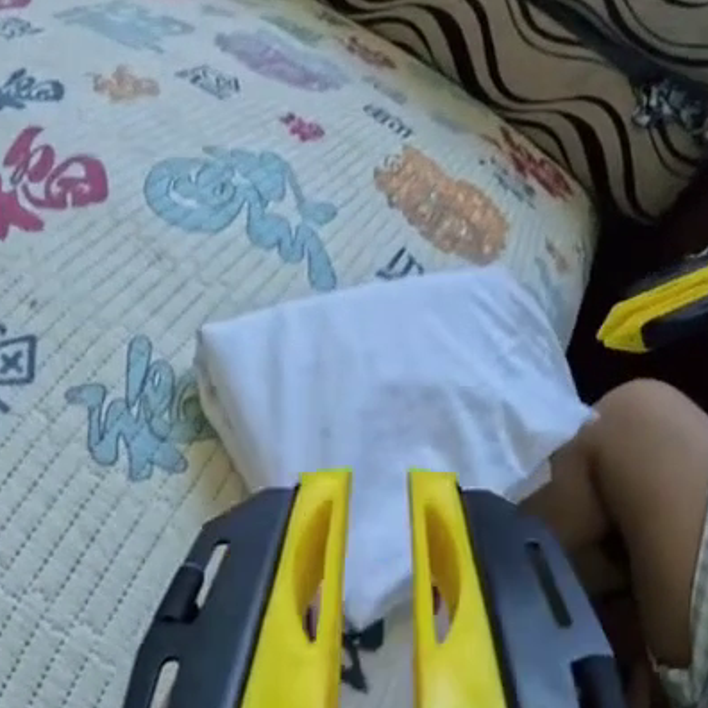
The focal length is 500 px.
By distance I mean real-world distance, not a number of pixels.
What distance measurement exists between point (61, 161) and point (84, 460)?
240 mm

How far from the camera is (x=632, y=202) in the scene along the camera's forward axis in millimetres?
853

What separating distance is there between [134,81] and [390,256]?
0.304m

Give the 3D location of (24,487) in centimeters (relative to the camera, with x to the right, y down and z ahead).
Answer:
(-16.0, 5.6, 20.7)

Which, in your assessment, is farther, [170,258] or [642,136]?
[642,136]

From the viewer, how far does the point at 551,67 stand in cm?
81.3

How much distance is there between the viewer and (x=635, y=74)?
799 millimetres

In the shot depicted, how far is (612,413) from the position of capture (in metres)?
0.460

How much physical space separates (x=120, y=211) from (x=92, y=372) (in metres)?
0.133

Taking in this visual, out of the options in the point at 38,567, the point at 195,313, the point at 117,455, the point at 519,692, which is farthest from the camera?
the point at 195,313

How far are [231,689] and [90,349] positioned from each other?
9.66 inches

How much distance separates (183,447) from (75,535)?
7.2 cm

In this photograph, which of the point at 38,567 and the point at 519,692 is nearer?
the point at 519,692

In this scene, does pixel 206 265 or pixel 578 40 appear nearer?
pixel 206 265

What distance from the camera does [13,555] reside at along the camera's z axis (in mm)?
186

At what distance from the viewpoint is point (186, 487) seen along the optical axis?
9.60 inches

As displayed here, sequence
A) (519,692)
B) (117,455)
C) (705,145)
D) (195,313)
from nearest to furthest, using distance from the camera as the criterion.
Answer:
(519,692), (117,455), (195,313), (705,145)

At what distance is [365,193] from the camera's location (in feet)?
1.569

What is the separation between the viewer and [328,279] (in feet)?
1.238

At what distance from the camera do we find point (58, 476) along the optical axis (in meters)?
0.218

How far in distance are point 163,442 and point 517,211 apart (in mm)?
551

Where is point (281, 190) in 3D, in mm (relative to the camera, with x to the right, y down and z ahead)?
(-61, -140, 420)

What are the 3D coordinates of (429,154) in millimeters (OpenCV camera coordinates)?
(91, -252, 609)
